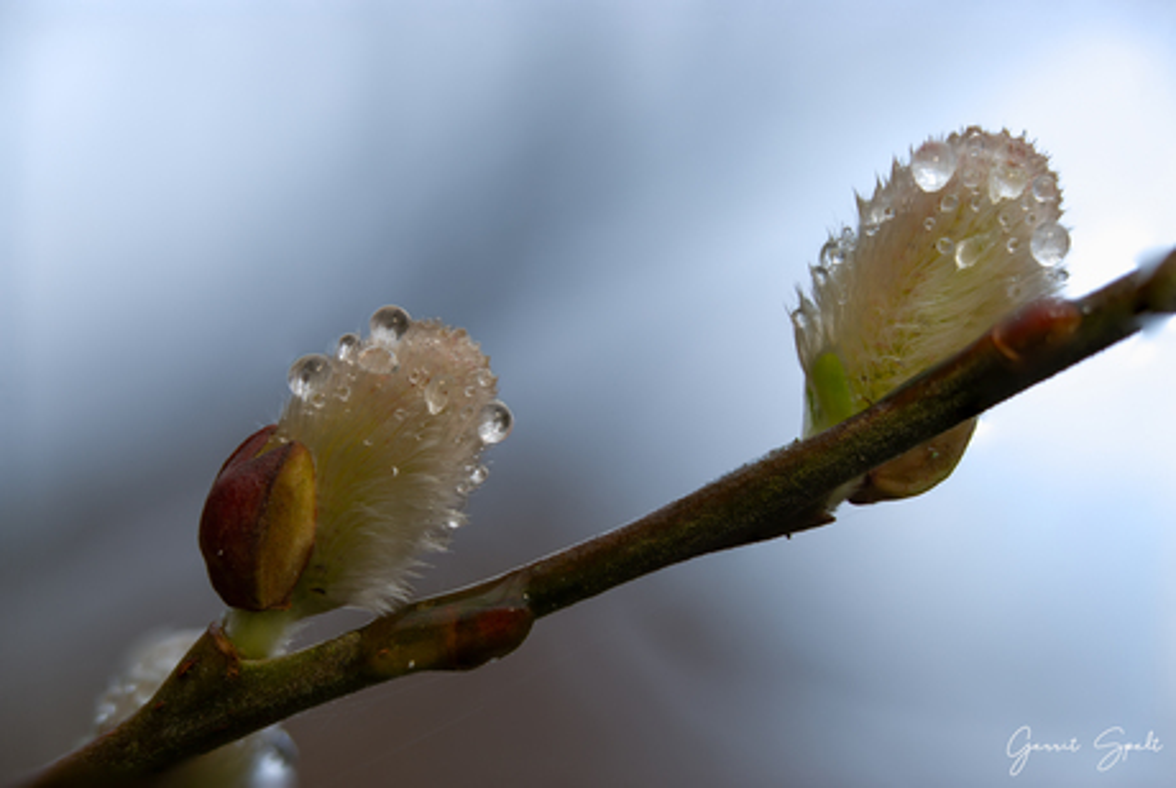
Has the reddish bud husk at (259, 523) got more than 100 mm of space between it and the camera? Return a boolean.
false
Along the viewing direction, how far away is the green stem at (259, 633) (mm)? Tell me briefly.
Maybe 55 mm.
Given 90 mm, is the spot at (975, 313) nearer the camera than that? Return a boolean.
true
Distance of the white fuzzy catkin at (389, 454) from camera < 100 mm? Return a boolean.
true
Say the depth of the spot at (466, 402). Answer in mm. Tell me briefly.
It's 54 mm away.
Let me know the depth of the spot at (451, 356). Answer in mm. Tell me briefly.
Close to 54 mm.
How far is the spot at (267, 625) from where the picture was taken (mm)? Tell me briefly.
Close to 55 mm.
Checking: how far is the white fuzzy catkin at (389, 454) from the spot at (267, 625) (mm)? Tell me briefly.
Straight line: 9 mm.
